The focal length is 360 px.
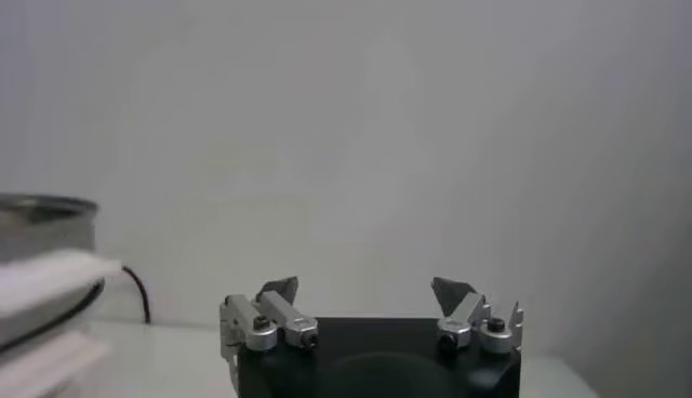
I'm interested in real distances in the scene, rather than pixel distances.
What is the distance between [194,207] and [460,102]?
1.372 feet

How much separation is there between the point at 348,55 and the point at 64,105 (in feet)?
1.46

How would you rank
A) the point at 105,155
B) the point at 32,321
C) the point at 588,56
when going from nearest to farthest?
the point at 32,321 < the point at 588,56 < the point at 105,155

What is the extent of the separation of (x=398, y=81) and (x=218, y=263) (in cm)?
37.9

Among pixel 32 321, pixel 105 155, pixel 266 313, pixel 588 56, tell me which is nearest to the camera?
pixel 266 313

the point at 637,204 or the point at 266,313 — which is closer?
the point at 266,313

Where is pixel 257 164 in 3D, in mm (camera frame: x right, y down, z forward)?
(-135, -52, 520)

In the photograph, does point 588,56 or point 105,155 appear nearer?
point 588,56

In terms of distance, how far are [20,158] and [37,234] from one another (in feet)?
1.49

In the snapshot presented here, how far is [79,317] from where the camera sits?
27.1cm

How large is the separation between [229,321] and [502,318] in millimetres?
126

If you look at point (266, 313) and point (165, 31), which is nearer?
point (266, 313)

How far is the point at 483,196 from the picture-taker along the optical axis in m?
0.51

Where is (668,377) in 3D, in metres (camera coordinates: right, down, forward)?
(0.475, 0.264, 0.525)

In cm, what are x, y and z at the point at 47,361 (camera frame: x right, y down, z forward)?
(-19.7, 10.5, 22.9)

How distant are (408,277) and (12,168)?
2.108 feet

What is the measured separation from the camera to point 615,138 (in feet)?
1.59

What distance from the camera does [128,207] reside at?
54.5 centimetres

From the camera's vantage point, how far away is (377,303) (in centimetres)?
53.5

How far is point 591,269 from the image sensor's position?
51.0cm

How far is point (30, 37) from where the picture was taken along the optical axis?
0.54 m

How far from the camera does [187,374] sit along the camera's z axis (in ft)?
1.46

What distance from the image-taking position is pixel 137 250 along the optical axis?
1.808 ft
